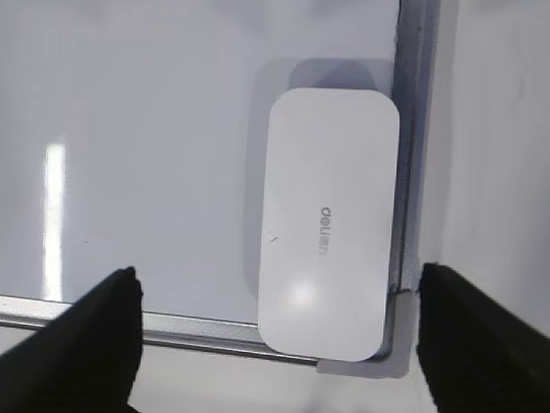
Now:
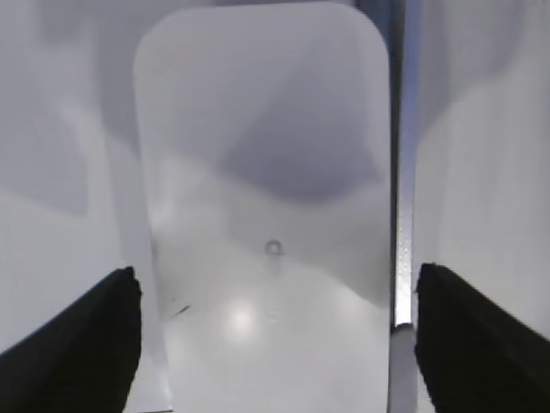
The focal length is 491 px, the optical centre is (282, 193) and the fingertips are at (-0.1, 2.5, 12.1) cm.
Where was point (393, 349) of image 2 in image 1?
[395, 301]
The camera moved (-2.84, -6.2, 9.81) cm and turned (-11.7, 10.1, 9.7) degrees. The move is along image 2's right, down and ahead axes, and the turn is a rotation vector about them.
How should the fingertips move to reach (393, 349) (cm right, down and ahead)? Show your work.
Same point in image 1: (395, 301)
Lens distortion: small
Without the rotation = (395, 301) rotated by (11.7, -10.1, -9.7) degrees = (313, 185)
Disparity in y = 185 - 349 = -164 px
Pixels from centre = 185 - 193 = -8 px
Depth = (focal length × move down - pixels from centre × move ahead) / disparity = (491 × (-6.2) - (-8) × 9.81) / (-164) = (-3044.2 - (-78.48)) / (-164) = -2965.72 / (-164) = 18.1 cm
Right of the camera = (x - centre x) × depth / focal length = (393 - 282) × 18.1 / 491 = 4.1 cm
Down from the camera = (y - centre y) × depth / focal length = (349 - 193) × 18.1 / 491 = 5.8 cm
Offset = (right, down, depth) - fingertips = (4.1, 5.8, 18.1) - (-0.1, 2.5, 12.1) = (4.2, 3.3, 6.0) cm
Is that point where the fingertips would close? no
